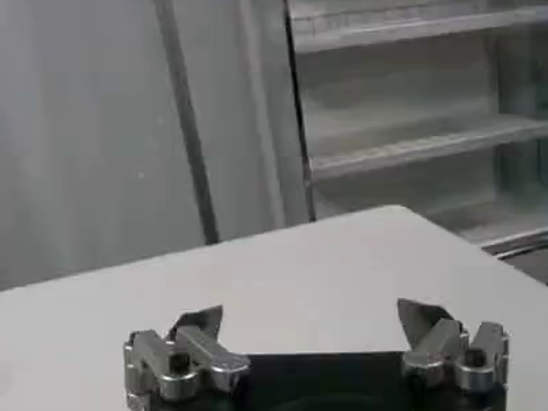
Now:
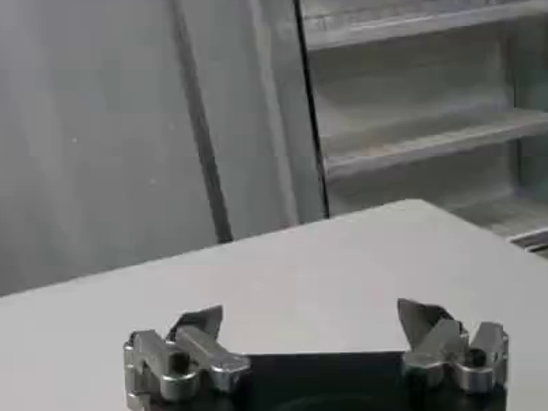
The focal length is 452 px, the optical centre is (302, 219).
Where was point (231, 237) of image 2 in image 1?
[219, 238]
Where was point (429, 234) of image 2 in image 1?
[413, 239]
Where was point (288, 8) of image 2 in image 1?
[277, 9]
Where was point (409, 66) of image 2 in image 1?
[398, 70]
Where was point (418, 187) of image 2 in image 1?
[403, 189]
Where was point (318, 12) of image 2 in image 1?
[308, 14]
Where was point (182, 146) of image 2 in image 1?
[171, 144]
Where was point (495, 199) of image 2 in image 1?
[480, 203]
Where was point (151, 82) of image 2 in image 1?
[140, 79]
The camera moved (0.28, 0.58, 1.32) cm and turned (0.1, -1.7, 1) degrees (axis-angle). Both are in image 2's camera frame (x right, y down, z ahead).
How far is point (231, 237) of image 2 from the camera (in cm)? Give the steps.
Match in image 1: (219, 238)
Lens distortion: small
Without the rotation = (219, 238) rotated by (-0.1, 1.7, -1) degrees = (233, 240)
Shift in y = 240 - 237 = 3 px, too small to triangulate
Depth ≈ 196.8 cm
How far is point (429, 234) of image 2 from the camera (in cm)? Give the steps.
Match in image 1: (413, 239)
Lens distortion: small
Without the rotation = (413, 239) rotated by (-0.1, 1.7, -1) degrees = (428, 238)
Shift in y = 238 - 234 = 4 px, too small to triangulate
Depth ≈ 59.6 cm
